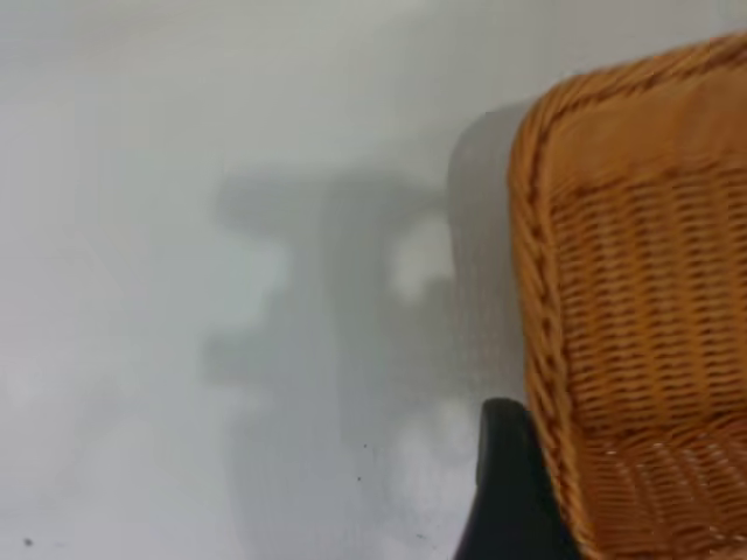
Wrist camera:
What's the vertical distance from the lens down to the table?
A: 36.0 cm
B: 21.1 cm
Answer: A: 36.0 cm
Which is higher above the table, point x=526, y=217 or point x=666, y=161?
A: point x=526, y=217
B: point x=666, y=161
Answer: A: point x=526, y=217
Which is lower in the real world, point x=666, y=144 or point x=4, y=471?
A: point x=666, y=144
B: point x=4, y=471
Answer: B: point x=4, y=471
